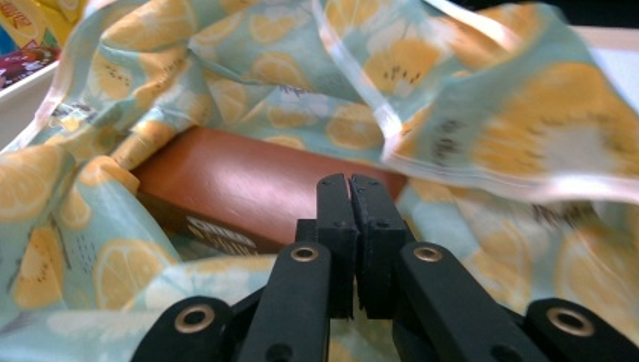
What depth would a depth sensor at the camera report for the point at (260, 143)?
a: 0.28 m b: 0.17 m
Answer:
b
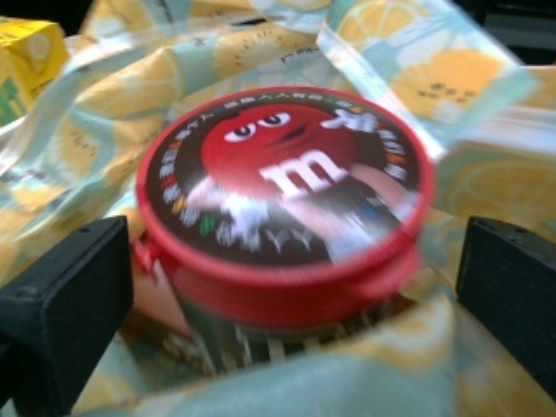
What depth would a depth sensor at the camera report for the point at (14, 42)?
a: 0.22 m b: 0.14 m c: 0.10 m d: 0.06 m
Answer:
a
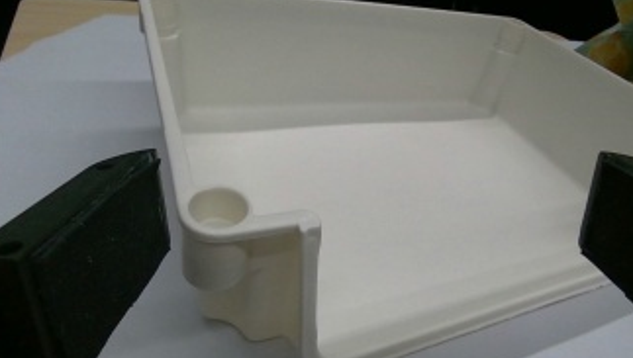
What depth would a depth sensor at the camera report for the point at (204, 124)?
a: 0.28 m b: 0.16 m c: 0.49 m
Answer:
a
